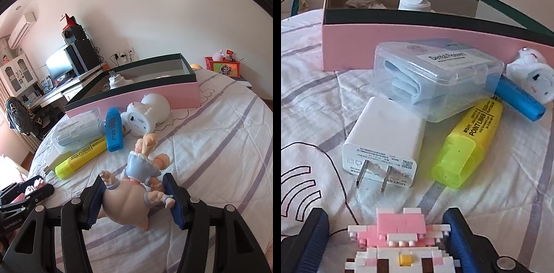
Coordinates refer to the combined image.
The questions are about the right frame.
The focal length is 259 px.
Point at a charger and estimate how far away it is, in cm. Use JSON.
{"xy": [385, 140], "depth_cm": 13.5}
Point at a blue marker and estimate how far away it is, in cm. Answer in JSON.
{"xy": [519, 98], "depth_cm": 18.3}
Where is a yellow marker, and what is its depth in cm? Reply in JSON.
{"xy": [468, 140], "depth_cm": 14.6}
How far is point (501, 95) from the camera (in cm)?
19.3
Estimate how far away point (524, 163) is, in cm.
15.8
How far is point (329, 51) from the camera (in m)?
0.215
